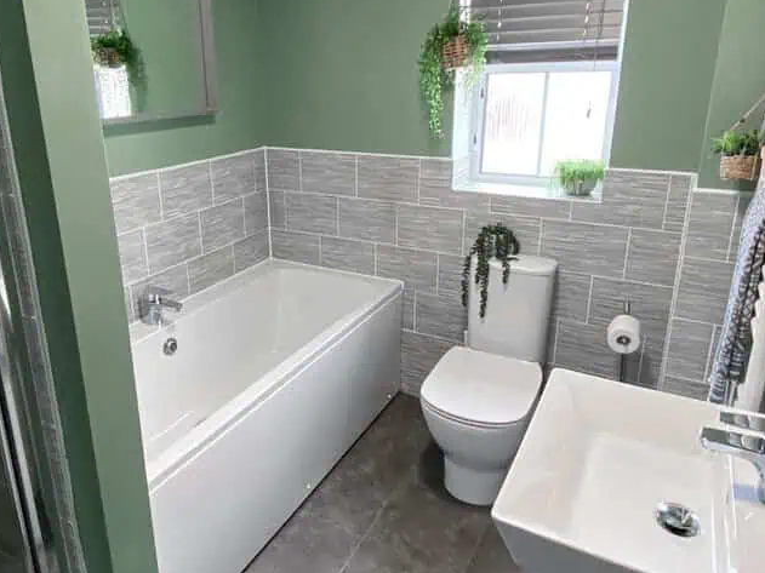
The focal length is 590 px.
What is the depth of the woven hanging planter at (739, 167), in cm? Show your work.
Edges: (718, 168), (758, 168)
Real size ≈ 11.6 cm
Size in the image = 758 - 718 = 40 px
Depth = focal length × real size / size in the image = 590 × 11.6 / 40 = 171.1 cm
